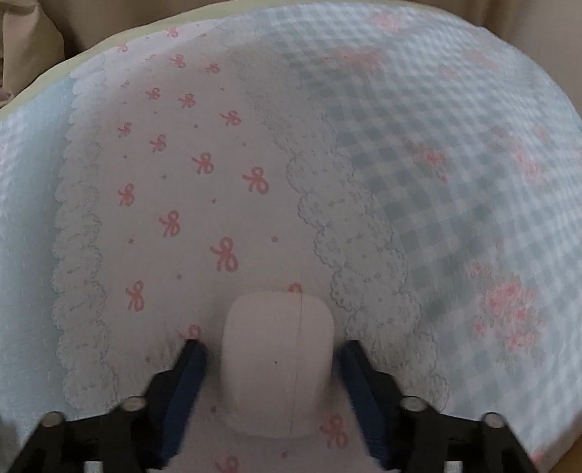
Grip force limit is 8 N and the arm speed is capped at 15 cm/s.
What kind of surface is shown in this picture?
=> Patterned fabric, like a bedspread
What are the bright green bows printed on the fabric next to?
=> The printed bows are red or pink, not green, and they run between bands of lace-like trim.
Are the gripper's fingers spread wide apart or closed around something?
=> Closed around a pale, rounded object, or nearly so
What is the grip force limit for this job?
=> 8 N
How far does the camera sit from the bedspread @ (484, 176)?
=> 15.4 cm
